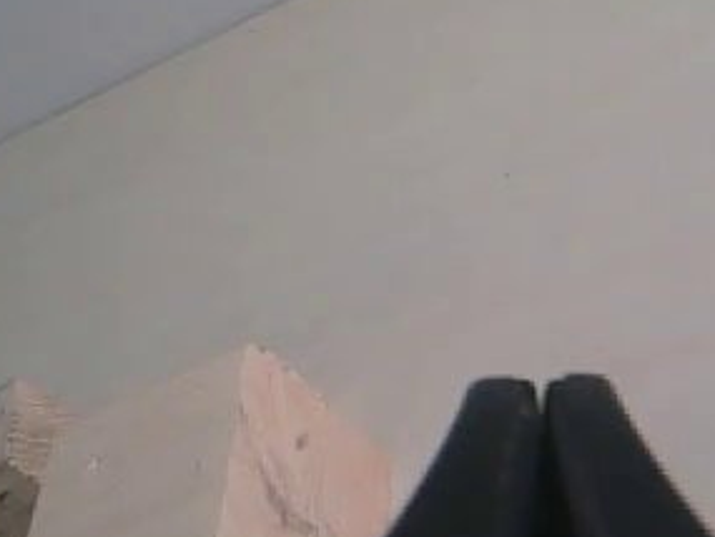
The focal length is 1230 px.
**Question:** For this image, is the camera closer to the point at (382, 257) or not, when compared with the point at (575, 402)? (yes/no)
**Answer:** no

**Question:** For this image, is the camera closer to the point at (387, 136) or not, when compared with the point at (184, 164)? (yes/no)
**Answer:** yes

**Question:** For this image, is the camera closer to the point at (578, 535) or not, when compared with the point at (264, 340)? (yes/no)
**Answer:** yes

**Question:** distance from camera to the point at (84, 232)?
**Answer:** 0.695 m

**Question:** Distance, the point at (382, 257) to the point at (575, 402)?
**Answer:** 0.410 m

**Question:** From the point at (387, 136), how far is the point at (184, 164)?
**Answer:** 0.147 m

